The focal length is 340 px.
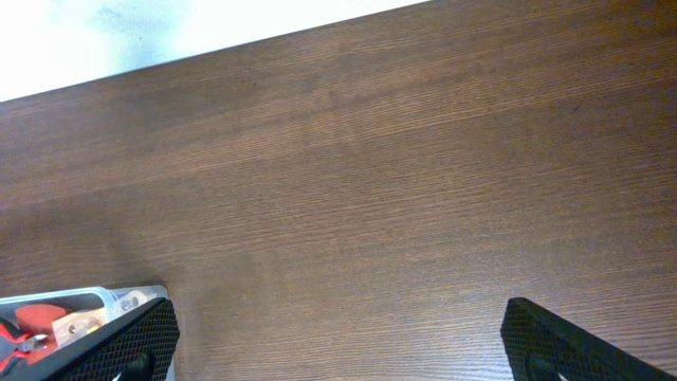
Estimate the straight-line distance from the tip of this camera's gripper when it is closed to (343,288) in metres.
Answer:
0.28

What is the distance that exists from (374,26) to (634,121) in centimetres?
29.3

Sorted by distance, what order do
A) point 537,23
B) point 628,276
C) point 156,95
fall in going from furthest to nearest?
1. point 156,95
2. point 537,23
3. point 628,276

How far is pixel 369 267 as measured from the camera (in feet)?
1.20

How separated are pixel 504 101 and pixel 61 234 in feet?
1.80

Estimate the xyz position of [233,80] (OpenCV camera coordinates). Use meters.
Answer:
(-0.125, -0.133, 0.420)

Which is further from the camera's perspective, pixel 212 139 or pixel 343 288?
pixel 212 139

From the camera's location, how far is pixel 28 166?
1.458ft

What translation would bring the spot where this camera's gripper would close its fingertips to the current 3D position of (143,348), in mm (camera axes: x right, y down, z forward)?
(-45, 3, -15)

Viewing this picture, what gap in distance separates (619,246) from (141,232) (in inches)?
20.44

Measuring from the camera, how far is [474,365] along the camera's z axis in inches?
13.36

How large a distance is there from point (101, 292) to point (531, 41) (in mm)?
509

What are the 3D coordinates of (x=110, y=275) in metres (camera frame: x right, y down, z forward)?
(-0.269, 0.103, 0.407)

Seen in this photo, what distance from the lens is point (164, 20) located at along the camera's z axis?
36.7 cm

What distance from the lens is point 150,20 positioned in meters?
0.36

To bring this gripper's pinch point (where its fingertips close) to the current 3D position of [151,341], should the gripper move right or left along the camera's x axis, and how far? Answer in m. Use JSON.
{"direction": "left", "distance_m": 0.045}

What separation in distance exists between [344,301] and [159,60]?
0.37m

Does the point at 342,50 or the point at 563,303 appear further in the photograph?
the point at 342,50

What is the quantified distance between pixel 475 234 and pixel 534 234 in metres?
0.06

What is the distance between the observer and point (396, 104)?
0.39 metres

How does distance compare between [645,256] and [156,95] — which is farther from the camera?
[156,95]

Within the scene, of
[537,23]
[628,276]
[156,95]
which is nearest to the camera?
[628,276]

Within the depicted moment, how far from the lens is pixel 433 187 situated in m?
0.37

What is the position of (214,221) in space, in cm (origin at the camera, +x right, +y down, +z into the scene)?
(-14.1, 3.8, 39.8)

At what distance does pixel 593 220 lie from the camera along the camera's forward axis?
34.3 centimetres

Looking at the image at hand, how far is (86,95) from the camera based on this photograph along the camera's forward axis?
0.45 meters

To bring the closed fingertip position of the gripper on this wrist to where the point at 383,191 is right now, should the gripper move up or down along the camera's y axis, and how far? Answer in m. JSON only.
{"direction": "up", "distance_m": 0.033}
